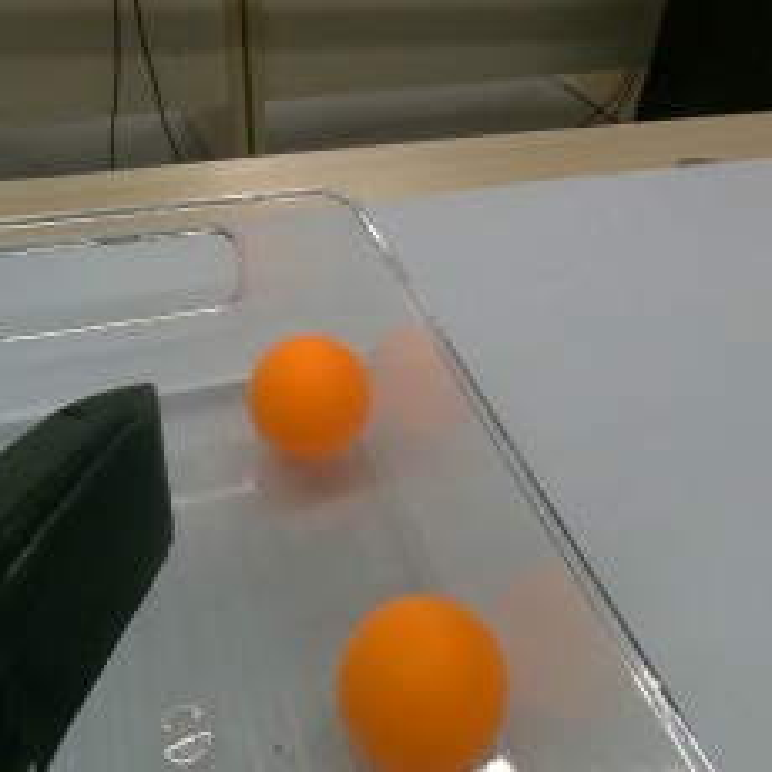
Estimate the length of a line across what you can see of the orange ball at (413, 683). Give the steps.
Real size ≈ 3.9 cm
Opposite edges: (340, 683), (505, 683)
Apparent size = 505 - 340 = 165 px
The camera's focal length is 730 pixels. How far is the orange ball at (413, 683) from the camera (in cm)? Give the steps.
Depth = focal length × real size / apparent size = 730 × 3.9 / 165 = 17.3 cm
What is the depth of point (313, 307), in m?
0.285
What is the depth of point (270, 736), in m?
0.188
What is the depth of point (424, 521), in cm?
24.1
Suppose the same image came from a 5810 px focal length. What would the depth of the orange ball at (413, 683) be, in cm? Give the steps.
Depth = focal length × real size / apparent size = 5810 × 3.9 / 165 = 137.3 cm
